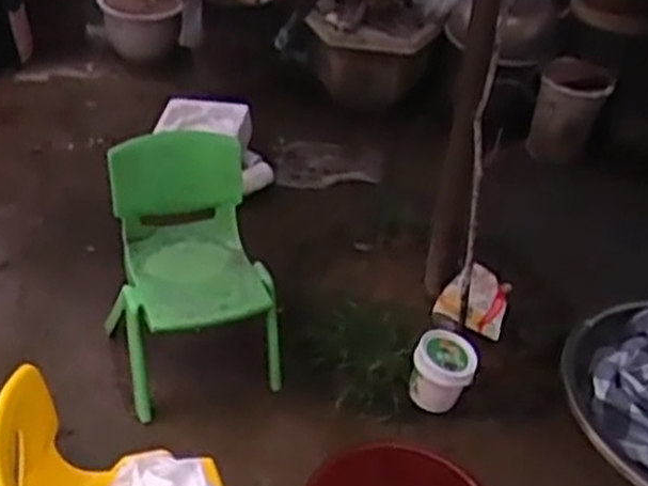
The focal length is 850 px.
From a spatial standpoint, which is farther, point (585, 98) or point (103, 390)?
point (585, 98)

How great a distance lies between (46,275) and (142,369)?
48.7cm

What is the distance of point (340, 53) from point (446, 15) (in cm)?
30.6

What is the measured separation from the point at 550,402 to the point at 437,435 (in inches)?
9.39

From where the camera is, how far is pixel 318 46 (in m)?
2.165

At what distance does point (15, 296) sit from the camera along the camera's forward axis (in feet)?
6.412

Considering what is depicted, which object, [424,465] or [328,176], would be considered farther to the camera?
[328,176]

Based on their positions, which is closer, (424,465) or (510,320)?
(424,465)

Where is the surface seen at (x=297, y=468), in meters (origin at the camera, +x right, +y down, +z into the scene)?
(-0.052, 0.435, 1.635)

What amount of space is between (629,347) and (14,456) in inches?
46.38

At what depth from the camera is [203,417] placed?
171.5 centimetres

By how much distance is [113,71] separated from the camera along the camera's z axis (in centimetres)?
229.8

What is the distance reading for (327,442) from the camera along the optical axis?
164.4 centimetres

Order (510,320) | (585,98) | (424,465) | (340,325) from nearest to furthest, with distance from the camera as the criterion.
(424,465), (340,325), (510,320), (585,98)

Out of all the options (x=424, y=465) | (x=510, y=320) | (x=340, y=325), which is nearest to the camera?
(x=424, y=465)

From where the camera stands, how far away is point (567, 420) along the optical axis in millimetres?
1667

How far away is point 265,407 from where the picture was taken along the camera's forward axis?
1.724 metres

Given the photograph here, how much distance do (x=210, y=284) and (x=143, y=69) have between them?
103.3 centimetres

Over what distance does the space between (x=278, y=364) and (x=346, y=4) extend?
897 mm

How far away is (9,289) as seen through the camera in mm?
1952

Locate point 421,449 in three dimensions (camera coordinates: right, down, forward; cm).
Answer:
(18.2, 38.6, 158.6)

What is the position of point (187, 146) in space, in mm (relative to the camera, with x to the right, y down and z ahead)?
(-258, -182, 1598)

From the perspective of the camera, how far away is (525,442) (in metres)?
1.640
